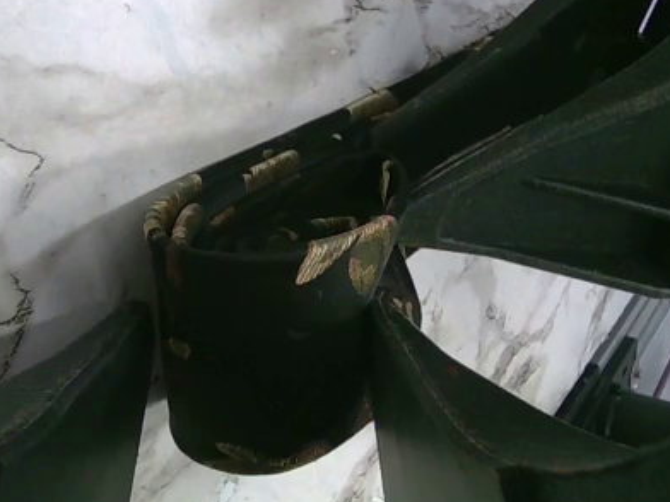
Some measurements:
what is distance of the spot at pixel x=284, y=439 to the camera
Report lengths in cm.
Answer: 13.8 centimetres from the camera.
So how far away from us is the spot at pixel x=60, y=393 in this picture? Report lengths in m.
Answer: About 0.091 metres from the camera.
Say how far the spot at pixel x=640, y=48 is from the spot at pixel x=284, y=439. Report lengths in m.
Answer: About 0.156 metres, straight-line.
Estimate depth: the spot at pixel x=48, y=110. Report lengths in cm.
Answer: Roughly 12.4 centimetres from the viewpoint.
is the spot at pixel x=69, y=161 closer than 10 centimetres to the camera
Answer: no
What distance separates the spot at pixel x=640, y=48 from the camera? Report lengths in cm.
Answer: Roughly 20.3 centimetres from the viewpoint.
